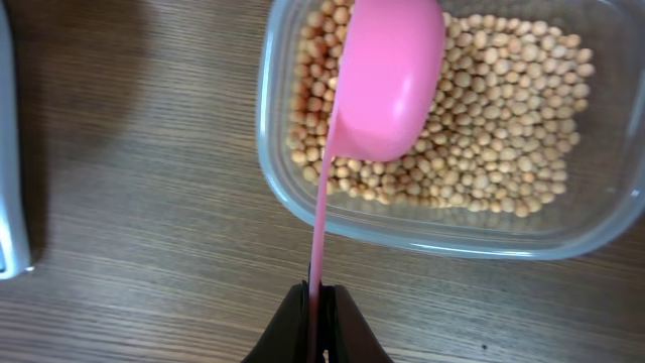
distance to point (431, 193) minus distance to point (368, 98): 46 millimeters
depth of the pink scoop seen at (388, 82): 115 millimeters
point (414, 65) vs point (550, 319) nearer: point (414, 65)
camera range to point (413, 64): 114 millimeters
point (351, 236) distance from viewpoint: 138 millimeters
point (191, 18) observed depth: 191 millimeters
